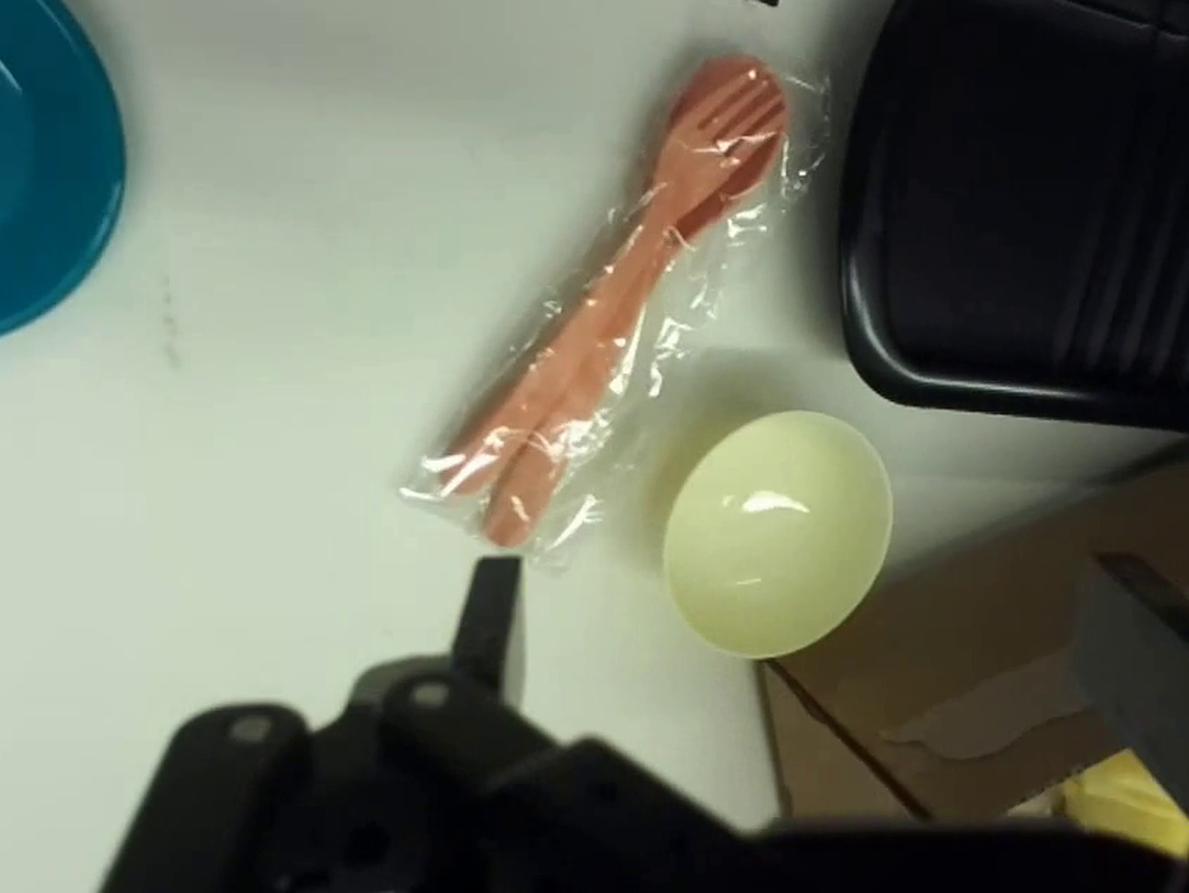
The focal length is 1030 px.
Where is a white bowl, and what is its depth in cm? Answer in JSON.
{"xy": [777, 536], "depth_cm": 36.9}
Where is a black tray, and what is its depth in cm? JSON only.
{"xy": [1100, 207], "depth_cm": 37.4}
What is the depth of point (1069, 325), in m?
0.385
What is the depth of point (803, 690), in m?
0.346
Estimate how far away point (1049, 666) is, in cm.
32.3
